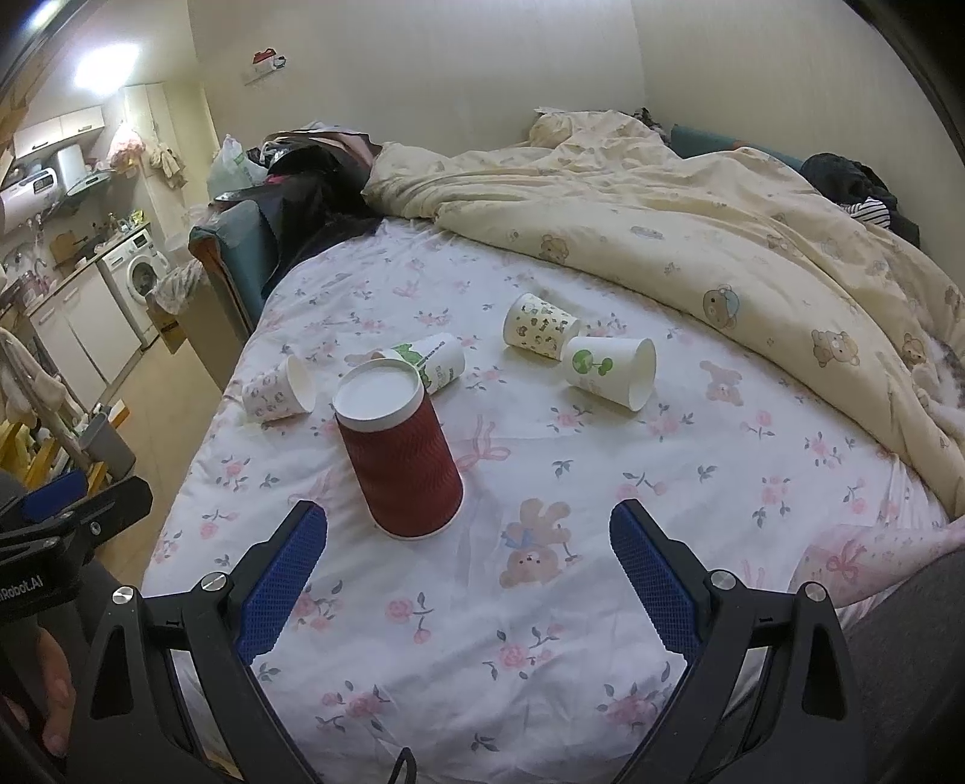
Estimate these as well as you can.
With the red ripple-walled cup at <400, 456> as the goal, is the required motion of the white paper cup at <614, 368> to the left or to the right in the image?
Left.
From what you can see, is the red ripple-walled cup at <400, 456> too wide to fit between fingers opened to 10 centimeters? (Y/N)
N.
